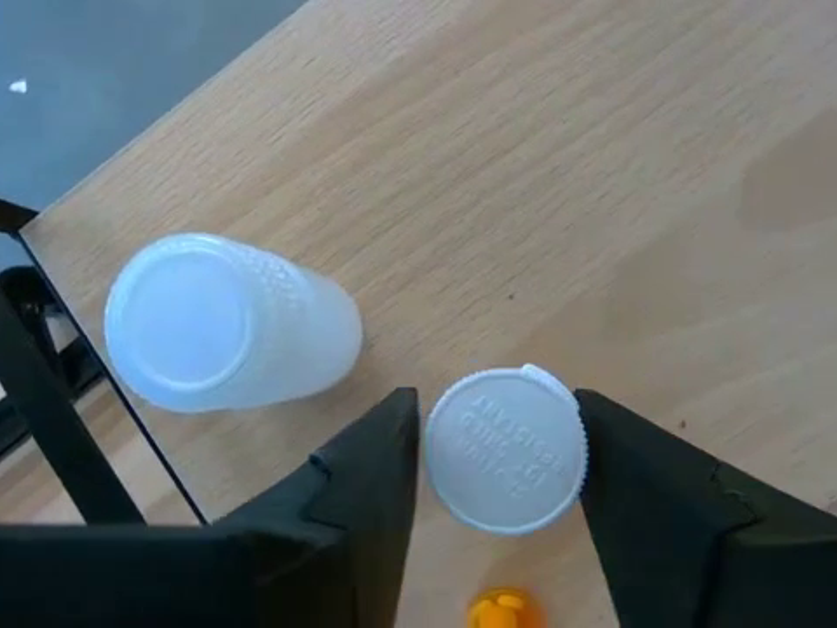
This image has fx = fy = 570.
If a visual-servo error is the white cap at (501,449)'s pixel position minus the white bottle at (224,327)'s, does the x part of that error point left or right? Right
If this image were rotated 180 degrees, on which side of the white bottle at (224,327) would the white cap at (501,449) be, left or right? Left
If pixels are streamed from the bottom row upward, does the white bottle at (224,327) arrive before the white cap at (501,449)? No
